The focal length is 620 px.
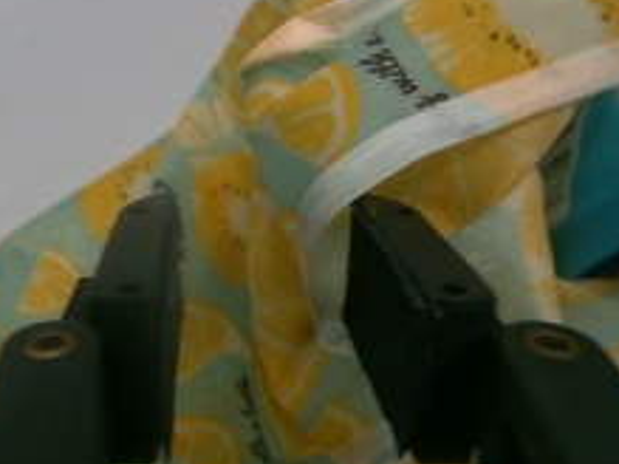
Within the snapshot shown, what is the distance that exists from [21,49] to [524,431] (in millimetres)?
247

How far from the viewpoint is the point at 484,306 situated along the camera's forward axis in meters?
0.079

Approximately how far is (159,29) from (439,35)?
191 mm

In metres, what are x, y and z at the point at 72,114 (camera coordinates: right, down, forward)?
(-0.101, -0.050, 0.247)

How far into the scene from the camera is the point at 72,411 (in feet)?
0.190

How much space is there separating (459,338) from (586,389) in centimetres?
1.4

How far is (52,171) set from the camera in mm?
237

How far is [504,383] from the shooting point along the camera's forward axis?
7.3 centimetres

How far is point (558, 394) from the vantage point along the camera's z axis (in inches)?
2.68

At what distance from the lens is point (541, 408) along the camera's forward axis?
6.6 centimetres

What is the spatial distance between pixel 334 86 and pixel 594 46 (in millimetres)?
52

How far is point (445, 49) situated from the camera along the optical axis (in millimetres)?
121

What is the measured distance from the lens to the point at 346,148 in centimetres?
9.5

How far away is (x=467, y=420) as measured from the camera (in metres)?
0.083

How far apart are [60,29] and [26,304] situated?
0.132m

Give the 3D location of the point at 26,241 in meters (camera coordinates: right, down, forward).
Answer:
(-0.098, 0.004, 0.201)

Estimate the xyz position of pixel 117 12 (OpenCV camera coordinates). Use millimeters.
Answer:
(-89, -102, 270)
